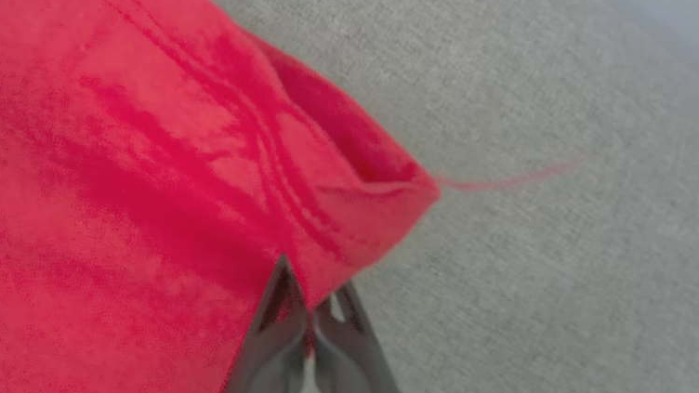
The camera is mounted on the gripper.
distance from camera to the spot at pixel (5,227) in centimeters?
Answer: About 14.0 centimetres from the camera.
camera to the spot at pixel (220,348) longer than camera to the spot at pixel (598,375)?
Answer: Nope.
Along the viewing direction, how far away is the spot at pixel (451,13) in centimeters?
Answer: It's roughly 19.1 centimetres from the lens.
Give the depth of the spot at pixel (613,42) relative to the camera. Answer in centimeters.
Answer: I'd estimate 21.2 centimetres.
Guess how far the spot at pixel (59,9) is from the lens. Answer in centimeters.
Answer: Close to 15.4 centimetres.
What is the distance between the camera and the spot at pixel (255,76) in centimeters?
Answer: Roughly 15.7 centimetres from the viewpoint.
